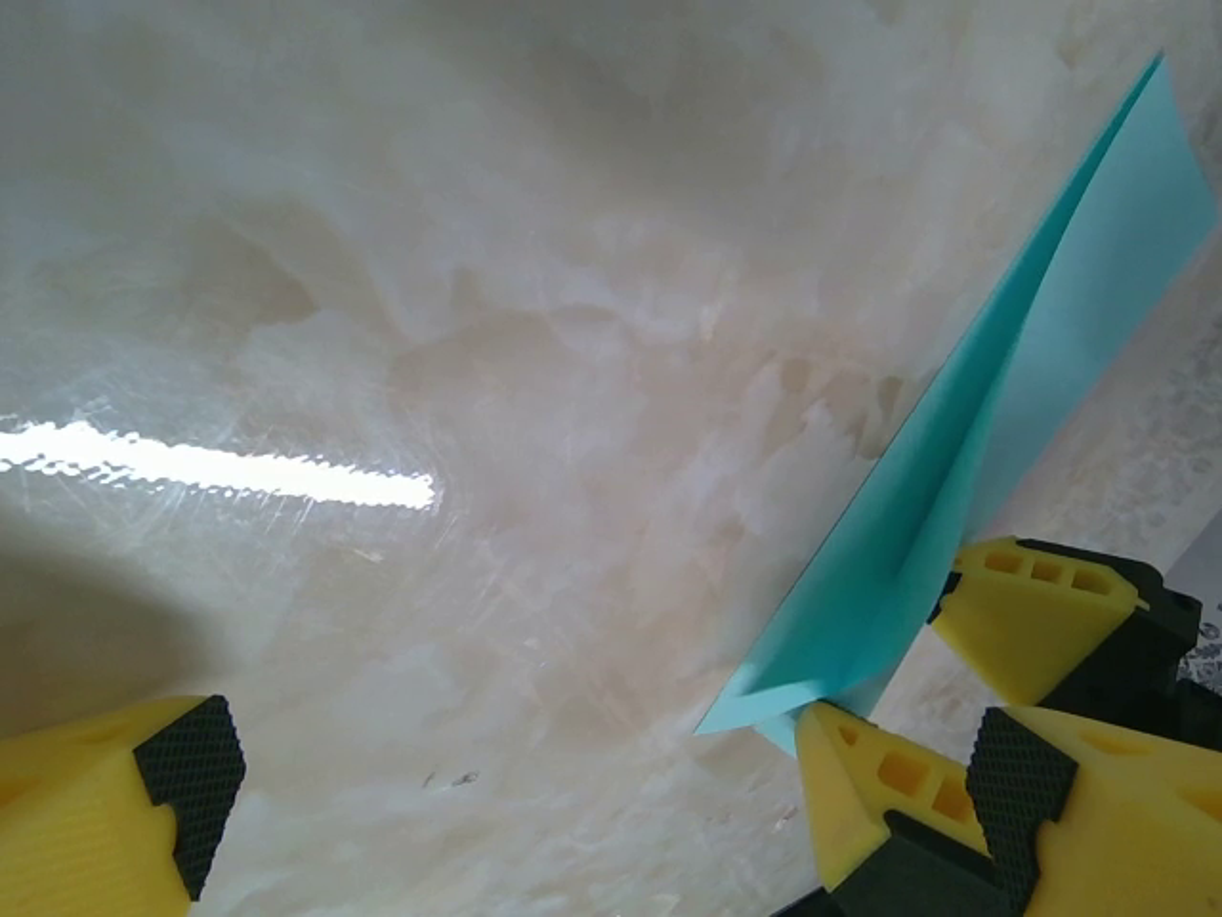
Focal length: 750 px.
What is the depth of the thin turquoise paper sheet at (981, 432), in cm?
20.0
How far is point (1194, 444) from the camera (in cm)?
39.0
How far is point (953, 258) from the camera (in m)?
0.150
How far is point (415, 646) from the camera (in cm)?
12.0
